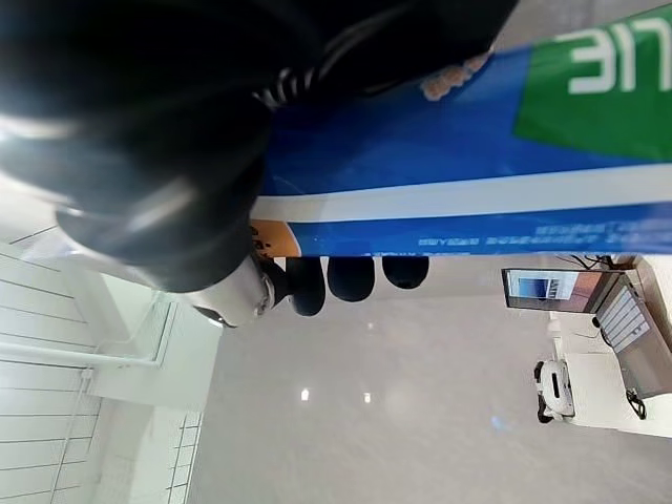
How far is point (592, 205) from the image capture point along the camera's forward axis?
0.076 meters

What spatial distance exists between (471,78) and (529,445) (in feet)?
4.290

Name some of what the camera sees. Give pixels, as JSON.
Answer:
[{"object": "tube", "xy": [473, 179]}]

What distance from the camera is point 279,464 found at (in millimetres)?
1348

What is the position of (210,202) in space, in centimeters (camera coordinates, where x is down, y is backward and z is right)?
(-1.2, -6.4, -2.1)

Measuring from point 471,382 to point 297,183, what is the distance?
1.289 metres

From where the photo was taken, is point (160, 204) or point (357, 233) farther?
point (357, 233)

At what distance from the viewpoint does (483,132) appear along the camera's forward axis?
0.250ft

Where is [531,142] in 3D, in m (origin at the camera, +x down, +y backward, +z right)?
(-0.027, -0.074, 0.047)

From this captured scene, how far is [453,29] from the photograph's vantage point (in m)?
0.068

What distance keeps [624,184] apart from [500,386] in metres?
1.271

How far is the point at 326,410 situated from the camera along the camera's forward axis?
1.355m

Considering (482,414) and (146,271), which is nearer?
(146,271)

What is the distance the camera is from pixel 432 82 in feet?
0.250

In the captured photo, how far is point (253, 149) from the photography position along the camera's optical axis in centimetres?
6.3

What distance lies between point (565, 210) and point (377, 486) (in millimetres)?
1354

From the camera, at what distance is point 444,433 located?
1.146 meters

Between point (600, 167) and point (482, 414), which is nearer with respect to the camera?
point (600, 167)
